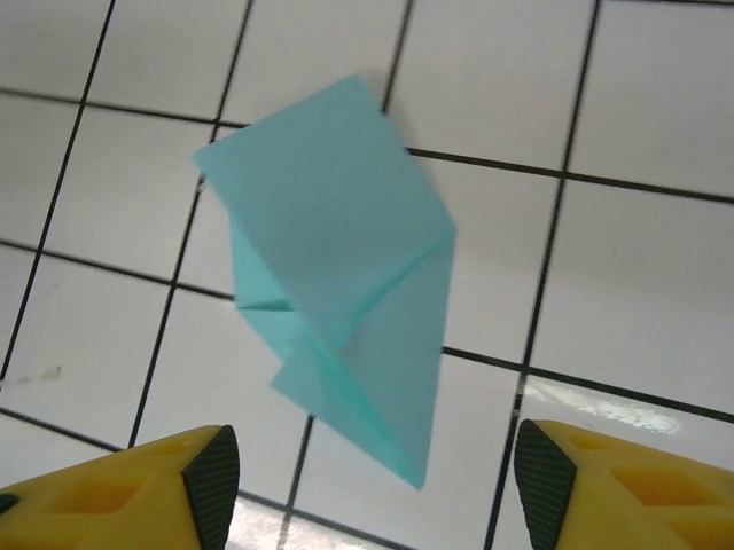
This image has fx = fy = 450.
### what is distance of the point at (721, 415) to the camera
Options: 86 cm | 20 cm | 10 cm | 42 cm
20 cm

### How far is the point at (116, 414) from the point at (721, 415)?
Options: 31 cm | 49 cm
31 cm

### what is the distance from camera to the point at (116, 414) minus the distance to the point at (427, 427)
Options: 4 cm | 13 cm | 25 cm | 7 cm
4 cm

